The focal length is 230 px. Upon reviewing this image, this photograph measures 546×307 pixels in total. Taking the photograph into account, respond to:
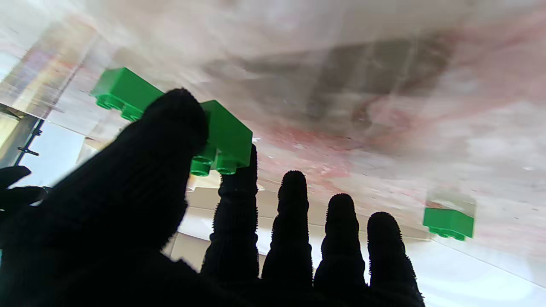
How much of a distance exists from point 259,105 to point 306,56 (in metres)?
0.06

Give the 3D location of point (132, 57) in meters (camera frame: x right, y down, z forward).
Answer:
(-0.081, -0.056, 0.130)

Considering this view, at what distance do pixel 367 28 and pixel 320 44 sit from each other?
0.056ft

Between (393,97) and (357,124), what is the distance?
33mm

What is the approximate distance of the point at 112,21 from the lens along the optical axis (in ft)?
0.34

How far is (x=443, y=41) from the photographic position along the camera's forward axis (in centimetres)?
6.7

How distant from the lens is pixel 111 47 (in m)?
0.13

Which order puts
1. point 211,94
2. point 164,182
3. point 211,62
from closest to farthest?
point 164,182
point 211,62
point 211,94

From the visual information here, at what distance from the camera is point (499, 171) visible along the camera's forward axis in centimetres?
13.2

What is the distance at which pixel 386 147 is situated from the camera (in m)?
0.15

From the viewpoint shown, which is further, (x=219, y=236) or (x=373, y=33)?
(x=219, y=236)

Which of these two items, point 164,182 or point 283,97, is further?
point 283,97

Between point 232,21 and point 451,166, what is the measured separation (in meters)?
0.15

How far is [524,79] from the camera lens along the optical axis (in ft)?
0.23

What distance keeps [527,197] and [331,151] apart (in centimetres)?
13.5

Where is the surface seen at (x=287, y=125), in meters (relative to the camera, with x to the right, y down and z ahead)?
(0.008, -0.022, 0.161)

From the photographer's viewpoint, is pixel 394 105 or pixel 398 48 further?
pixel 394 105

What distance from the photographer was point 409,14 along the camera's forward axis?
0.205 feet

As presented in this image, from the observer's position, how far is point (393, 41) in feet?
0.24

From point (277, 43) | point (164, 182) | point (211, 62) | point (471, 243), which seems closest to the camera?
point (164, 182)

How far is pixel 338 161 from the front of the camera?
0.669 ft

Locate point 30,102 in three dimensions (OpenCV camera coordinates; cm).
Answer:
(-40.5, -9.0, 37.8)
